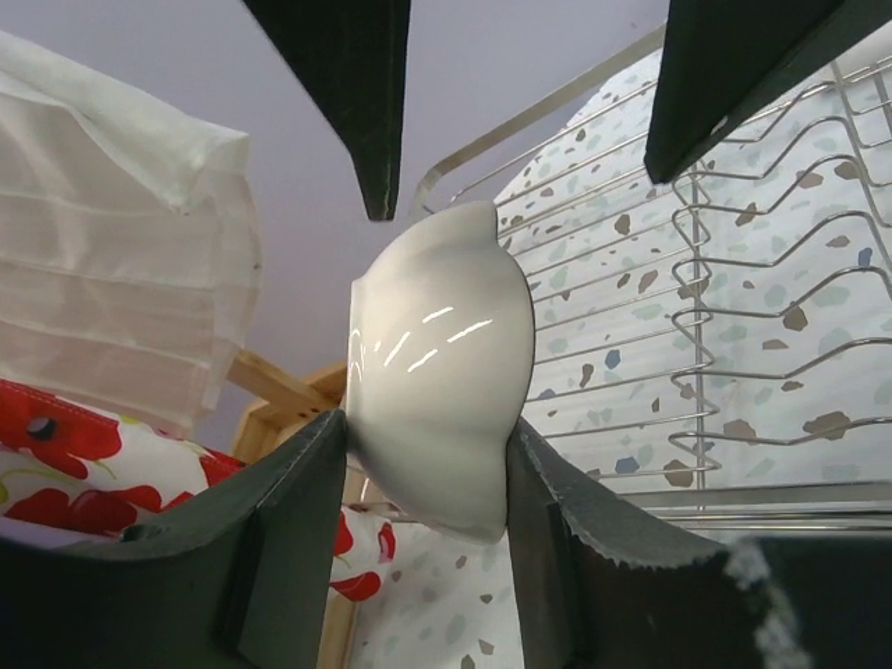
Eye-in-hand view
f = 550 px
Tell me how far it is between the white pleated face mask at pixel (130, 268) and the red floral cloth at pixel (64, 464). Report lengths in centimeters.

around 13.6 cm

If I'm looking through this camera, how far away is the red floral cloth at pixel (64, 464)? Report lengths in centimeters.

around 23.0 cm

